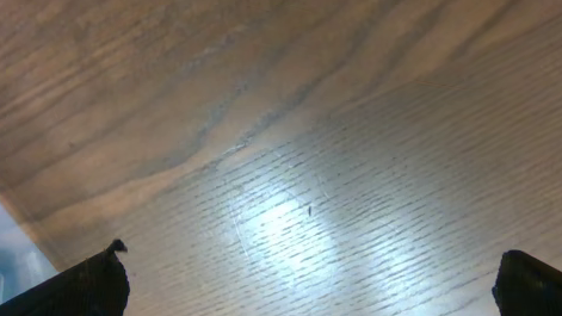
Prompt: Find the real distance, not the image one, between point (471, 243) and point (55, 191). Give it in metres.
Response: 0.264 m.

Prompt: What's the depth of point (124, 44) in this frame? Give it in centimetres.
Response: 21.0 cm.

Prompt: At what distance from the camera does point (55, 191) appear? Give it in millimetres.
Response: 250 mm.

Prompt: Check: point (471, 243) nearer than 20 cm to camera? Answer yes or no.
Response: No.

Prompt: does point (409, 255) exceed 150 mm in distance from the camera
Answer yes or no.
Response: Yes.

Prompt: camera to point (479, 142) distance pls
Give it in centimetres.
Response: 21.5 cm.

